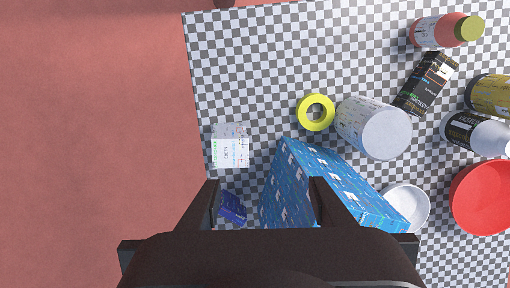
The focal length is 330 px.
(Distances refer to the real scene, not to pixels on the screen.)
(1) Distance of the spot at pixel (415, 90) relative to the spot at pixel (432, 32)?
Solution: about 8.4 centimeters
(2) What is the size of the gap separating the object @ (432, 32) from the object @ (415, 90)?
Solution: about 0.6 centimeters
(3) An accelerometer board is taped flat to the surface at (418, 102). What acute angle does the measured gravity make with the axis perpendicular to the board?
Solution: about 0 degrees
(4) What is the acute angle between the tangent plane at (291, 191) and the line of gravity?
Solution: about 0 degrees
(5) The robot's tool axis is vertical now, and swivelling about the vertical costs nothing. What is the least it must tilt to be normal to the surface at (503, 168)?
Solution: about 57 degrees
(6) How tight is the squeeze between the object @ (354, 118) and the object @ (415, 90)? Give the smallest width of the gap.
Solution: about 2.5 centimeters
